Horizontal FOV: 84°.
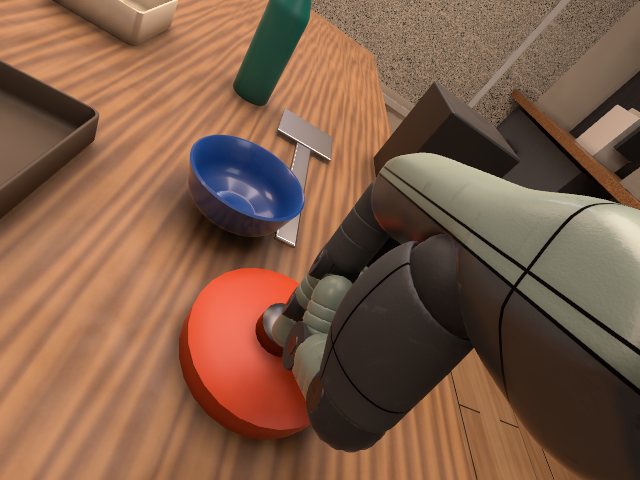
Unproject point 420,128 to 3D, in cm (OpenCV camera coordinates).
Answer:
(14.7, -16.4, 52.5)

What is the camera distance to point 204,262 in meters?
0.295

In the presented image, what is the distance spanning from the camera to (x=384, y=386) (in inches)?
3.81

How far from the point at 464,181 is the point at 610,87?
3485 millimetres

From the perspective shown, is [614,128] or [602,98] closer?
[614,128]

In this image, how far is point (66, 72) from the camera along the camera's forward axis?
355mm

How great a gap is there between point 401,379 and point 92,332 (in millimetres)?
201

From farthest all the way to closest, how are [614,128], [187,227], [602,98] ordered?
[602,98], [614,128], [187,227]

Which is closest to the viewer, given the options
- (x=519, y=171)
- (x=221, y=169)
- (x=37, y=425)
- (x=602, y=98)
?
(x=37, y=425)

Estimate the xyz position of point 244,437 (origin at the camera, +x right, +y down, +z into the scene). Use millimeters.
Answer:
(-47, 124, 224)

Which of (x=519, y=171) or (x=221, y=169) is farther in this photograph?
(x=519, y=171)

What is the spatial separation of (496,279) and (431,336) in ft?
0.078

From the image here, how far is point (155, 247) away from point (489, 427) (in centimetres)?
164.4

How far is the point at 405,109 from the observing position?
9.167ft

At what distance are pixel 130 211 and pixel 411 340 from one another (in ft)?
0.883

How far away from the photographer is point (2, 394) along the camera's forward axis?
17.7 centimetres

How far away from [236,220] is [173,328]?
0.311ft

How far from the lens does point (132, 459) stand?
18.7cm

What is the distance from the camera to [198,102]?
1.482ft

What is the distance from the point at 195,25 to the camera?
0.606 m

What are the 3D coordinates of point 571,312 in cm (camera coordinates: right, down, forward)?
(4.3, 1.2, 6.0)

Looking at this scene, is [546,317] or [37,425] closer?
[546,317]

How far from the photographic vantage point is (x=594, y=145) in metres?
2.196
